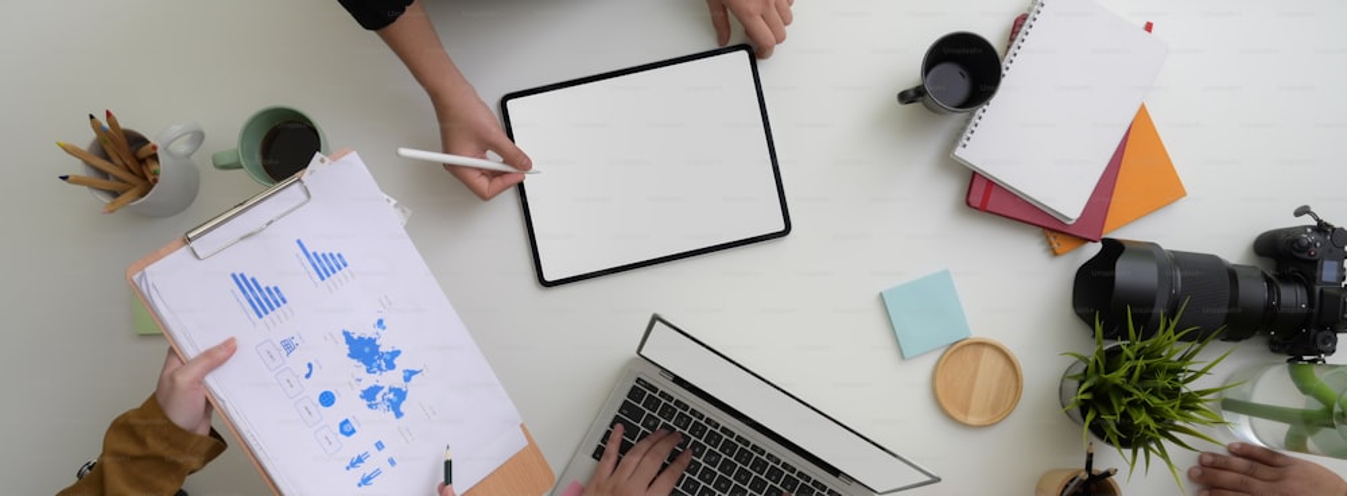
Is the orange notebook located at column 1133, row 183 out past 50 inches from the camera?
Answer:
nope
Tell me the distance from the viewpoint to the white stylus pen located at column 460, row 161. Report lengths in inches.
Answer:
33.2 inches, roughly.
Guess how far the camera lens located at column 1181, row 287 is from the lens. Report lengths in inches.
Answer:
About 34.2 inches from the camera.
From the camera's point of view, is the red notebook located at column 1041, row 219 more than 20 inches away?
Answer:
yep
